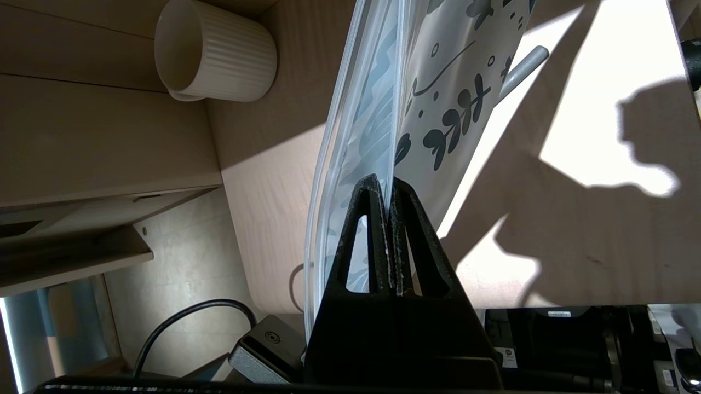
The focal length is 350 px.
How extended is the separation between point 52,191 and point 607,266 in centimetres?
49.0

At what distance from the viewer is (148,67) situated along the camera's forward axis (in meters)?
0.457

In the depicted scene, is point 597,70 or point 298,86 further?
point 298,86

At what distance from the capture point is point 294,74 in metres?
0.406

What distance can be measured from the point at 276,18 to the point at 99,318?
309.0cm

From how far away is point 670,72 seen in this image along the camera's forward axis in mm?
202

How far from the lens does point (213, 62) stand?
359 millimetres

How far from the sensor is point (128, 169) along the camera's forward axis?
1.376 feet

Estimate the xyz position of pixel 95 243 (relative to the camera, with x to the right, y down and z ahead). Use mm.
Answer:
(-1678, 285, 2316)

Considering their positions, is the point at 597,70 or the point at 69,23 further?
the point at 69,23

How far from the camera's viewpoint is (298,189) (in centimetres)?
42.8

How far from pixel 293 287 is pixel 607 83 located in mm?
383

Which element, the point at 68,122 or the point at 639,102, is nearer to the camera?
the point at 639,102

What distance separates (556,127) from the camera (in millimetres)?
243

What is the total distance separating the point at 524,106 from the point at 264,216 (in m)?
0.340

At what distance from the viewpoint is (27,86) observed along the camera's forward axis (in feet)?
1.185

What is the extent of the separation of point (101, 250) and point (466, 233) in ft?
8.674

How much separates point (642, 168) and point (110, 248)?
271.0 cm

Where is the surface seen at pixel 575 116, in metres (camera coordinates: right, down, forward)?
(0.151, -0.056, 0.234)

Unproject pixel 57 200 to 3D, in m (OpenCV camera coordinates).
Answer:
(-0.297, 0.000, 0.357)

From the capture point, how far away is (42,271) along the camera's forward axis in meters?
2.167
